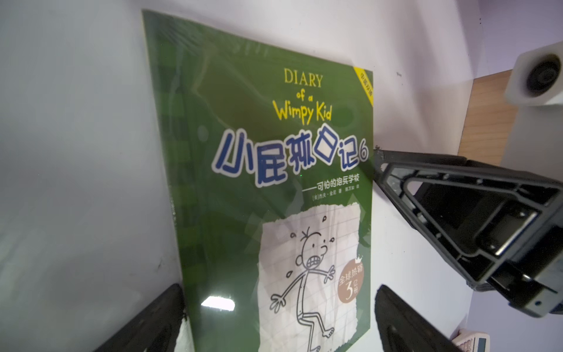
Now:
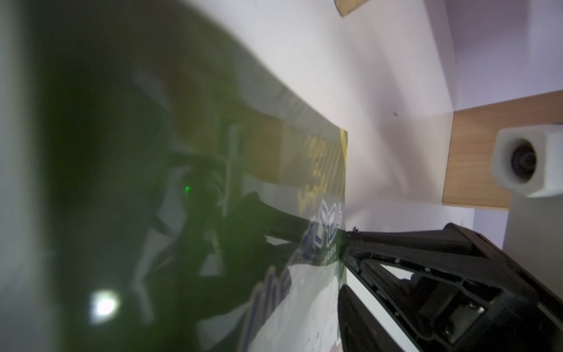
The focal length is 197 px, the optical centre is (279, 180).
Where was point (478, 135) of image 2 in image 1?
[499, 104]
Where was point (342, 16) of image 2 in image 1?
out of view
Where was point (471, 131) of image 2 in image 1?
[492, 100]
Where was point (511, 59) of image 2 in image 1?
out of view
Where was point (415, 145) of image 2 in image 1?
[423, 112]
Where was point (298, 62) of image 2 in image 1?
out of view
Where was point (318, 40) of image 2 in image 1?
out of view
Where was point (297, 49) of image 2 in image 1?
out of view
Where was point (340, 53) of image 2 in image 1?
out of view
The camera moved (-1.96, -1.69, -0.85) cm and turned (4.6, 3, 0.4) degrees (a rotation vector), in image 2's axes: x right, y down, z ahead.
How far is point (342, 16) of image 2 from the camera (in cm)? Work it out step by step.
Match in image 1: out of view, so can't triangulate
Depth by eye ≈ 15.3 cm
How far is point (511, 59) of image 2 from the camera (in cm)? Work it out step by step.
Match in image 1: out of view, so can't triangulate
Depth by eye ≈ 41.7 cm
